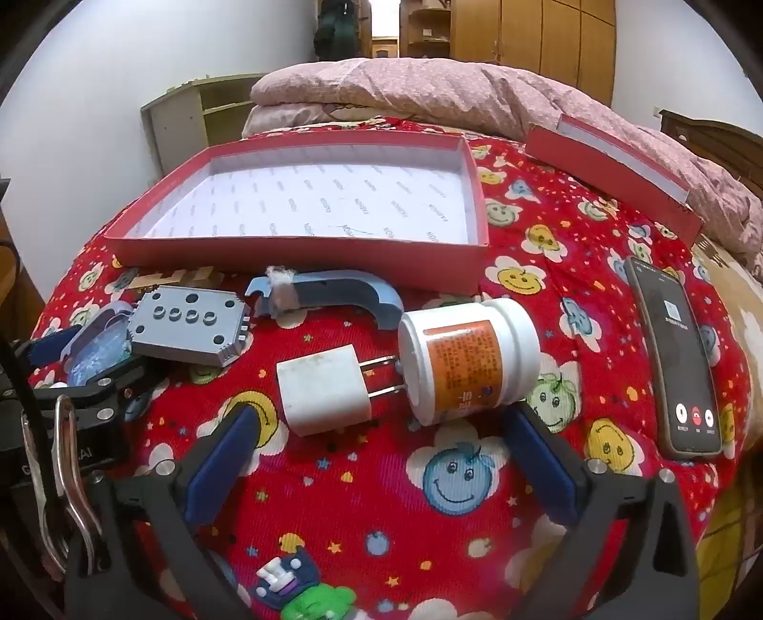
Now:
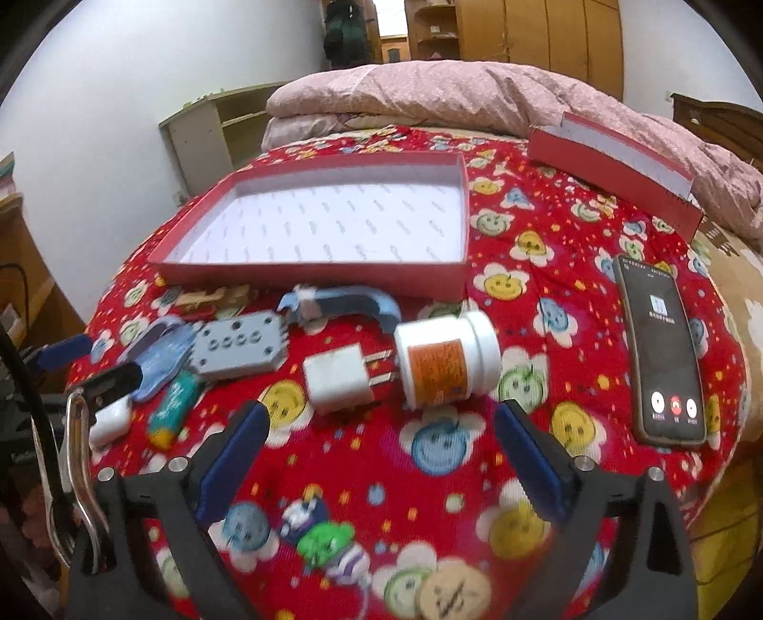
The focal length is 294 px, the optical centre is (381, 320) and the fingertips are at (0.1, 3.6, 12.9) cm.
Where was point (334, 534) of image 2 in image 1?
[329, 603]
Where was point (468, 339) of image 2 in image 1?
[501, 327]
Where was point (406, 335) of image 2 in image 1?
[421, 320]
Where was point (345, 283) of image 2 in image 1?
[331, 267]
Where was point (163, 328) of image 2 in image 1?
[111, 315]
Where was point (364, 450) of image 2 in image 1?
[358, 485]
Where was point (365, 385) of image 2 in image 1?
[361, 397]
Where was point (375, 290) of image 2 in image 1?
[369, 276]
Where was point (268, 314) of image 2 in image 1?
[230, 296]
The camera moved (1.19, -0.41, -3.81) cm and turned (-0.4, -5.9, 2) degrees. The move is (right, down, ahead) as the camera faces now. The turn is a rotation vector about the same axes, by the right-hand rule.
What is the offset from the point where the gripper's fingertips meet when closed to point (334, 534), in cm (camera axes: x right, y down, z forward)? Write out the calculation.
Match in image 1: (329, 603)
Lens distortion: too large to triangulate
Depth ≈ 9.5 cm
Right of the camera ≈ -1.9 cm
Down from the camera ≈ 8.8 cm
Offset = (right, down, depth) - fingertips = (-1.9, 8.8, 9.5) - (0.1, 3.6, 12.9) = (-2.0, 5.2, -3.4) cm
Between the fingers? no
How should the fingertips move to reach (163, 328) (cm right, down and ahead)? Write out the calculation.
Match in image 1: (111, 315)
Lens distortion: too large to triangulate
Depth ≈ 18.2 cm
Right of the camera ≈ -16.9 cm
Down from the camera ≈ 0.7 cm
Offset = (right, down, depth) - fingertips = (-16.9, 0.7, 18.2) - (0.1, 3.6, 12.9) = (-17.0, -2.9, 5.3) cm
Between the fingers? no
